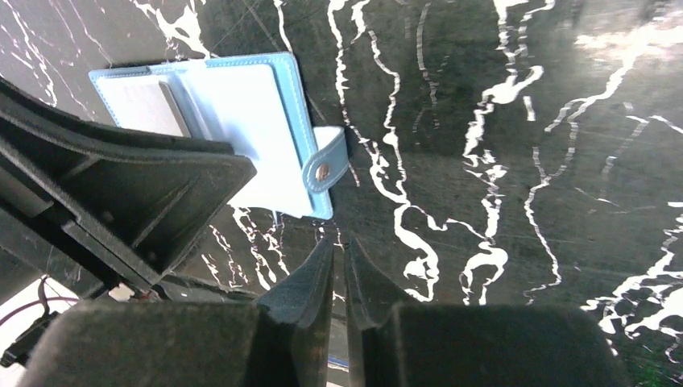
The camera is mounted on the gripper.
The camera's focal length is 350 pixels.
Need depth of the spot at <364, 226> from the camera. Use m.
Roughly 0.227 metres

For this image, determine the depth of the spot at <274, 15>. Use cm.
Roughly 16.2 centimetres

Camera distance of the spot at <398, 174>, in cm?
Roughly 19.1 centimetres

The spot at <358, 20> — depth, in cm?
Roughly 14.9 centimetres

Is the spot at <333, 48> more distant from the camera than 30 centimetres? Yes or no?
No

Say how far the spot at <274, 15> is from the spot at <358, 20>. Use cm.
Roughly 4.2 centimetres

